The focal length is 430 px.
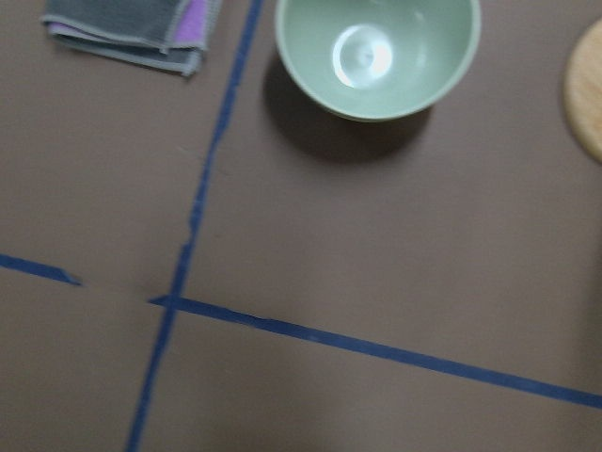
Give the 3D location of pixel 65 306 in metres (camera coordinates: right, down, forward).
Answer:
(-0.182, 0.063, 0.334)

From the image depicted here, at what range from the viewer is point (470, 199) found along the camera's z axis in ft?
1.102

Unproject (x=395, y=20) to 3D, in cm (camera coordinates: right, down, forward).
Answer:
(7.3, -16.1, 34.2)

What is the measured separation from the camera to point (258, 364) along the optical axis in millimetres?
331

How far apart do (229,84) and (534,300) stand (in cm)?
28.9

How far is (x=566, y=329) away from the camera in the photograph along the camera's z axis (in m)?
0.330

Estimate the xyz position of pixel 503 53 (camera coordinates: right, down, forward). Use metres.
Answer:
(0.160, -0.136, 0.344)

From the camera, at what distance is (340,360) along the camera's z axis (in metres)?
0.330

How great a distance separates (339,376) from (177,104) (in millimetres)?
245

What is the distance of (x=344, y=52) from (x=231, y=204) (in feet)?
0.488

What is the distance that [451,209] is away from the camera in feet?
1.102

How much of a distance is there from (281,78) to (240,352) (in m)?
0.216

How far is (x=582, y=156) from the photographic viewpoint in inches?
13.25

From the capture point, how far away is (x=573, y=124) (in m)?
0.338

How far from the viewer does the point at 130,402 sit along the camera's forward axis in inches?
12.98

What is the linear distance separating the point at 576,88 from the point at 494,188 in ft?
0.334

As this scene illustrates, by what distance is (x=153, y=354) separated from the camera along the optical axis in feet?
1.089

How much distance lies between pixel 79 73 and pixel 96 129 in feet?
0.156
